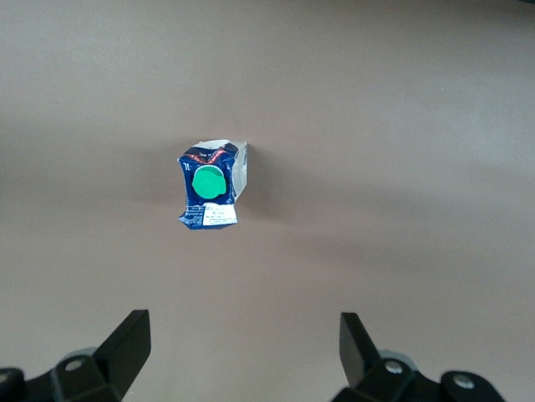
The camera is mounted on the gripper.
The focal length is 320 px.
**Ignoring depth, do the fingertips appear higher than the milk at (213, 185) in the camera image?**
No

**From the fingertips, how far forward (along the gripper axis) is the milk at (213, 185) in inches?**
6.8 inches

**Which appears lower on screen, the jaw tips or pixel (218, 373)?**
Pixel (218, 373)

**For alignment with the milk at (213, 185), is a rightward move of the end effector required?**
No

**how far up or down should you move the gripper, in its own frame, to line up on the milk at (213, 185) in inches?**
2.3 inches up

